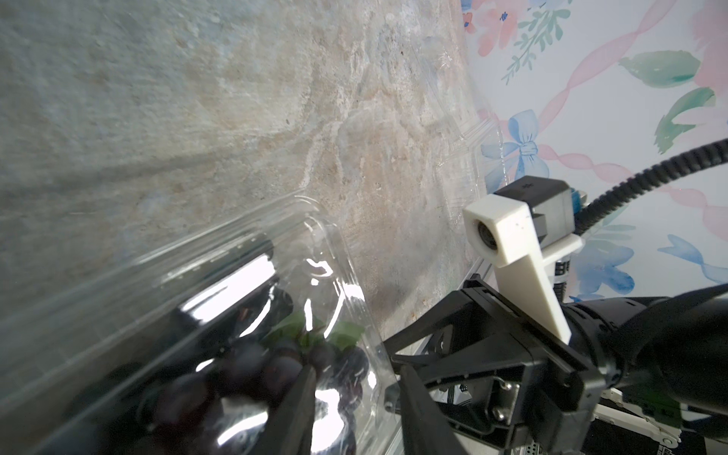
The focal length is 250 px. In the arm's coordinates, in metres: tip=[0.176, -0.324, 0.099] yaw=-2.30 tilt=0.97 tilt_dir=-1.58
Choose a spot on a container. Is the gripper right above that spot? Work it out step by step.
Container: pixel (99, 346)
Spot straight below the gripper: (251, 333)
Gap right in the image ≈ -0.065 m
Gap up in the image ≈ 0.007 m, after correcting for the viewing angle (in raw pixels, the point is below the landing spot)
Image right, in the arm's axes = (cos(yaw), sin(yaw)) = (cos(-2.30), sin(-2.30)) = (-0.666, -0.746)
Image up, in the arm's axes = (-sin(yaw), cos(yaw)) = (0.746, -0.666)
Move = gap right · image right + gap up · image up = -0.065 · (-0.666, -0.746) + 0.007 · (0.746, -0.666) = (0.049, 0.044) m
Goal = tip + move = (0.176, -0.324) + (0.049, 0.044) = (0.225, -0.280) m
Distance to move = √(0.049² + 0.044²) = 0.066 m
Lined up (within 0.02 m)? 0.066 ≥ 0.02, so no
